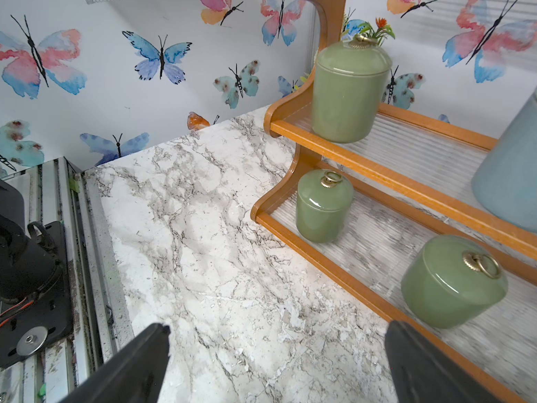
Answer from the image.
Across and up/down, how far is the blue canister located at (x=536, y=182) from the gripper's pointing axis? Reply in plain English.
Go 191 millimeters right and 26 millimeters up.
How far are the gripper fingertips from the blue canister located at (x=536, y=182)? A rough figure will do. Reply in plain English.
Something like 216 millimeters.
